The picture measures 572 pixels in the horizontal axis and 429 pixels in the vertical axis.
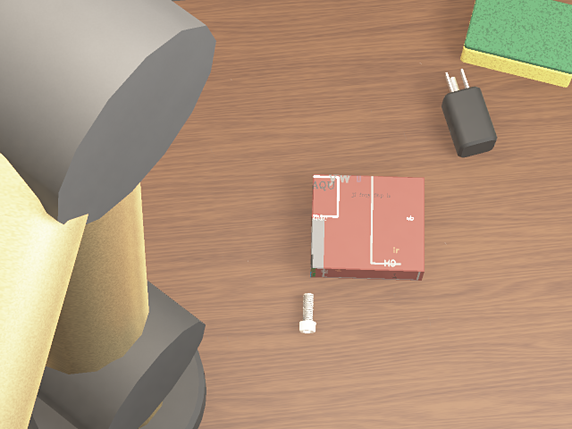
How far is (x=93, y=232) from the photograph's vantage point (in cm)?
70.9

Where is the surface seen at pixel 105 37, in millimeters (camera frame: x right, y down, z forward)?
(-69, -68, 567)

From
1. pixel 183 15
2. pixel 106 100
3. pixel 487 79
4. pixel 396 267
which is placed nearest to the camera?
pixel 106 100

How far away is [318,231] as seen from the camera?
113.4 cm

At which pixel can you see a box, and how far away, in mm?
(367, 227), 1135 mm

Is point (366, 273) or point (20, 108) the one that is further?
point (366, 273)

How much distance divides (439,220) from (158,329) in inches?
13.12

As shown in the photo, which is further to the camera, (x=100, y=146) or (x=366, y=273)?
(x=366, y=273)

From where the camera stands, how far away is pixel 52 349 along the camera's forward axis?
34.04 inches

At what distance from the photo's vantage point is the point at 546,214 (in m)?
1.17

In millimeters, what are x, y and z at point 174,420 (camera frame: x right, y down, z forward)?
(-81, 150, 1077)

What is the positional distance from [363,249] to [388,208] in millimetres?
39

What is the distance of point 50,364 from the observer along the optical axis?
35.32 inches

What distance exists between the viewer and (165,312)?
91.7 cm

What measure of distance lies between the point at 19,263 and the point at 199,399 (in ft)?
1.66

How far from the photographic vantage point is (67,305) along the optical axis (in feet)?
2.58

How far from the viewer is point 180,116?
64.5cm

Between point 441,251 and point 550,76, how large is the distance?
0.17m
